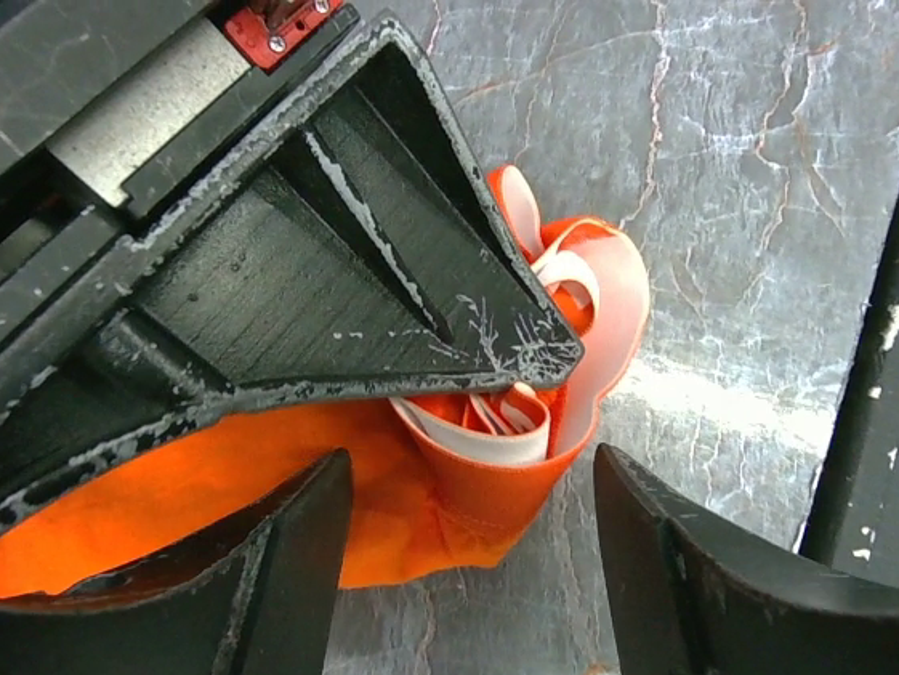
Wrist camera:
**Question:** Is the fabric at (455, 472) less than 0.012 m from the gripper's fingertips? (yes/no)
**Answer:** no

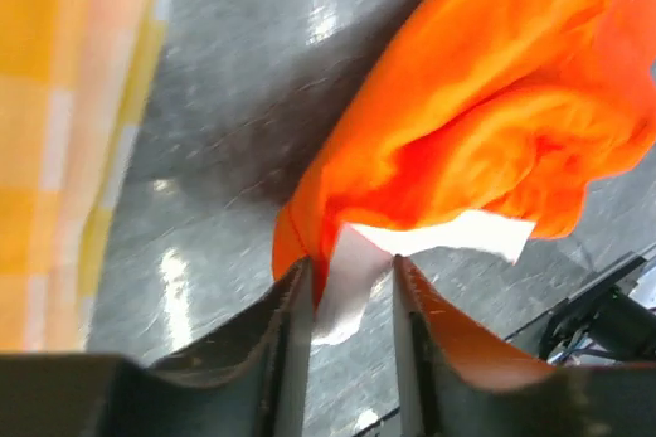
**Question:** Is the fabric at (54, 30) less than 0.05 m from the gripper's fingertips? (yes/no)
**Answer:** no

